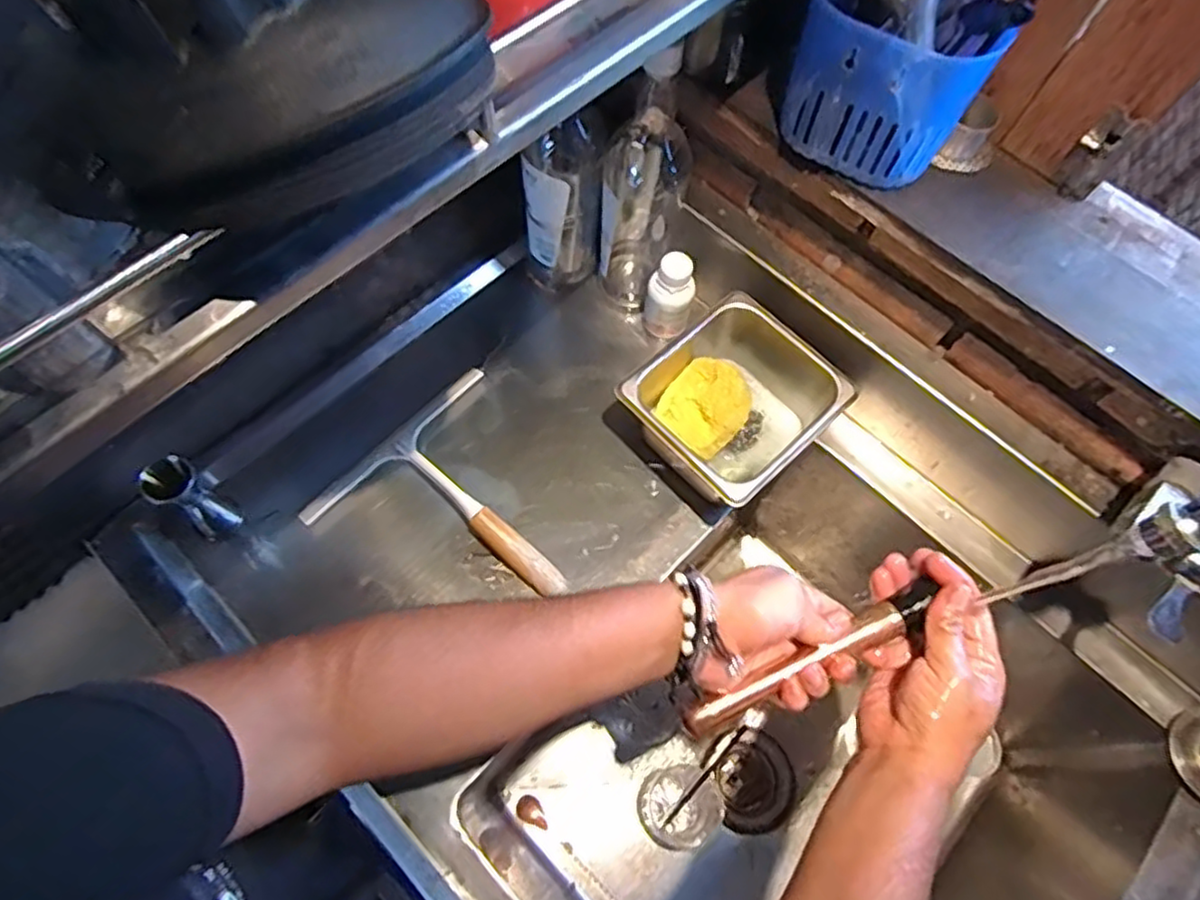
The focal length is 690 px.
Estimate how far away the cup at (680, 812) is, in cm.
81.7
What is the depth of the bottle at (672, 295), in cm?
73.5
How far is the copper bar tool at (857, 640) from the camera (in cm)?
47.7
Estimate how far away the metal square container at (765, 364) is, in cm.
69.1
